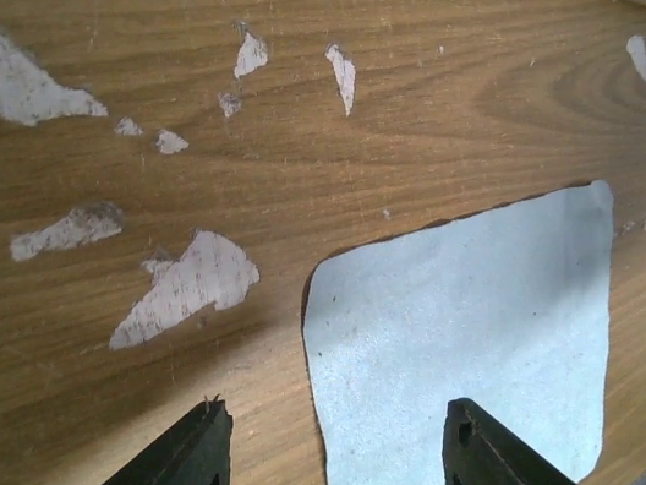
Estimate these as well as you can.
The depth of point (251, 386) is 11.5 centimetres.
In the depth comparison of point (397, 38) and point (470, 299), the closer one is point (397, 38).
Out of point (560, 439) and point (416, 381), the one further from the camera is point (560, 439).
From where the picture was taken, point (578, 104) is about 16.5 centimetres away.
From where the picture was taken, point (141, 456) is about 6.9 centimetres away.
